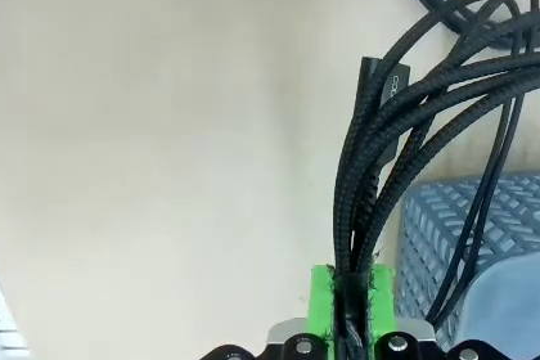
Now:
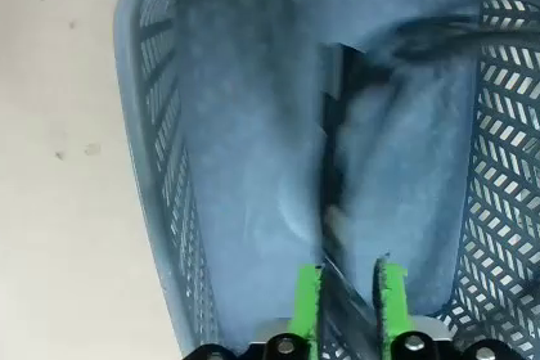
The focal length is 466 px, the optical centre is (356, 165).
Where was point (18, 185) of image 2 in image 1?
[270, 324]
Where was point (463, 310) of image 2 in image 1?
out of view
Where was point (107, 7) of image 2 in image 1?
hidden
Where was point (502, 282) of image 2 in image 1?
out of view
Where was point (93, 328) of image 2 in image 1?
out of view
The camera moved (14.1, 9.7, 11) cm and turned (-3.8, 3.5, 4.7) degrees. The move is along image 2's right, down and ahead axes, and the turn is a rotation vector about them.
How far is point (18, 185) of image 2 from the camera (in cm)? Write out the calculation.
In image 1: (270, 324)
Lens distortion: too large to triangulate
Depth by eye ~ 25.0 cm
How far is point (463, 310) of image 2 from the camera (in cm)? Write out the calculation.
In image 1: out of view, so can't triangulate
Depth by eye ~ 39.3 cm
